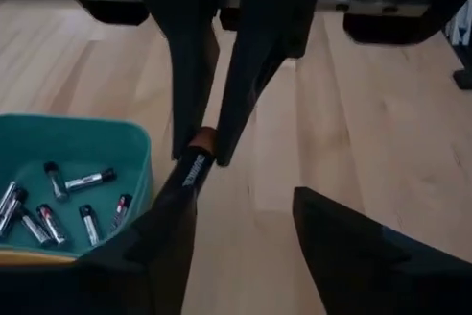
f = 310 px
Question: Someone directly behind the camera, looking where it looks, wants to face the black-and-copper battery at (x=50, y=219). Should they turn right or left?
A. right
B. left
Answer: B

Question: Were the photo reflected across its horizontal midline, where would the black-and-copper battery at (x=50, y=219) end up, left or right?
A. left
B. right
Answer: A

